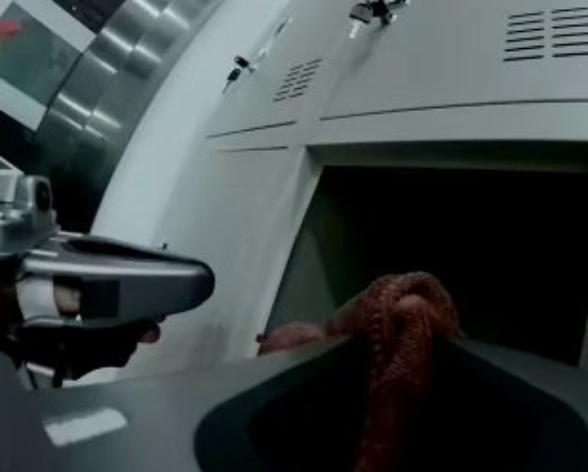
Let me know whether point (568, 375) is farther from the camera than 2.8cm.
yes
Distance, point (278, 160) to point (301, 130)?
3.9cm
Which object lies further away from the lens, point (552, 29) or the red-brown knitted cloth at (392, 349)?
point (552, 29)
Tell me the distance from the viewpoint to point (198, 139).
52.3cm
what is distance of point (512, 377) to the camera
5.3cm
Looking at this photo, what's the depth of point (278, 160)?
30.0cm
